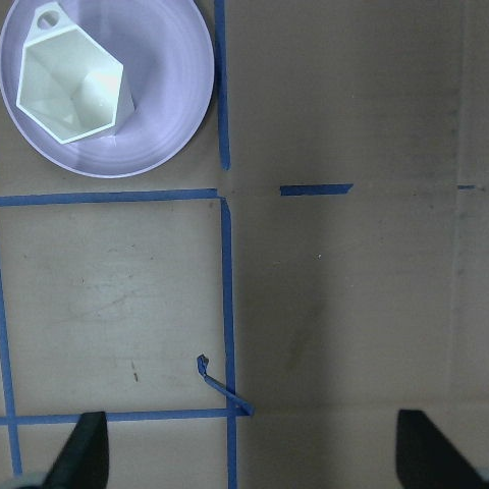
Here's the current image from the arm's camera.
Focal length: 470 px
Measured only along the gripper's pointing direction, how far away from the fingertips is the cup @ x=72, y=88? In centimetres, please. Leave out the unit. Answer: 31.0
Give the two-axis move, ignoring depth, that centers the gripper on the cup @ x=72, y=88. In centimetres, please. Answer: left 15.1 and up 17.7
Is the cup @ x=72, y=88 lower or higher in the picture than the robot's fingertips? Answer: higher
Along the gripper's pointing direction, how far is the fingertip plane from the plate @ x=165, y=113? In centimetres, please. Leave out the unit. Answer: 31.4
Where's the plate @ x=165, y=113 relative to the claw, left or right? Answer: left
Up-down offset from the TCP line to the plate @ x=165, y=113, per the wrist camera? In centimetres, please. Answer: up 15.4
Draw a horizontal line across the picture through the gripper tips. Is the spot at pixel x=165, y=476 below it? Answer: yes
